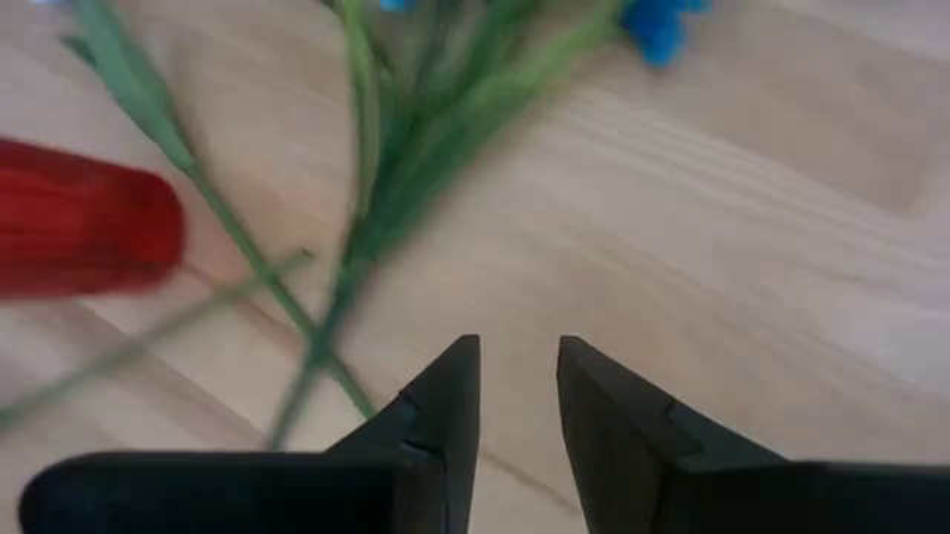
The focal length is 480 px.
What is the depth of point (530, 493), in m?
0.18
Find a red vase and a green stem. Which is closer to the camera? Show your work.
Red vase: pixel (91, 212), depth ≈ 17.7 cm
Green stem: pixel (123, 355), depth ≈ 22.2 cm
Comparison: 17.7 < 22.2
Closer: red vase
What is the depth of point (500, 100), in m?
0.17
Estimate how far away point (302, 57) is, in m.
0.20
